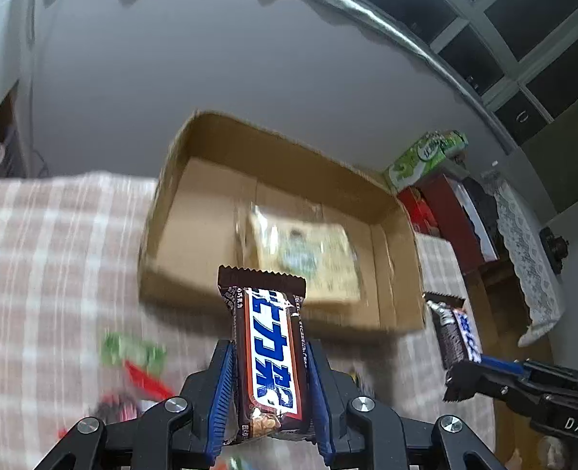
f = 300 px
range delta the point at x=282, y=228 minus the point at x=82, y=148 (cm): -35.7
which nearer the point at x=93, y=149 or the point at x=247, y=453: point at x=247, y=453
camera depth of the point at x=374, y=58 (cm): 59.6
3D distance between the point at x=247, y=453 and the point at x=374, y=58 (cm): 75.9
